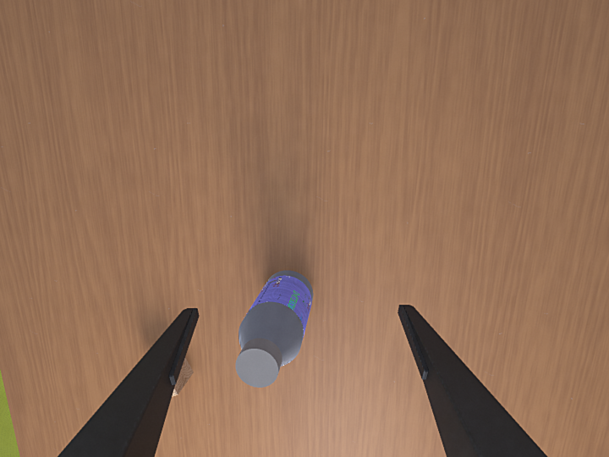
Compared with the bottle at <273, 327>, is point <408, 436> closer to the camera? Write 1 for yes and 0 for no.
0
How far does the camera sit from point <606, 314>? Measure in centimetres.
30.9 centimetres.
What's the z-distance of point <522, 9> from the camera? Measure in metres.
0.265 metres.
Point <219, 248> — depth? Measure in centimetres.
34.5 centimetres.
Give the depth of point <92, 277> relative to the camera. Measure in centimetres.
37.4 centimetres.
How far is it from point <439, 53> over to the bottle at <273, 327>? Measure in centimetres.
25.7 centimetres.
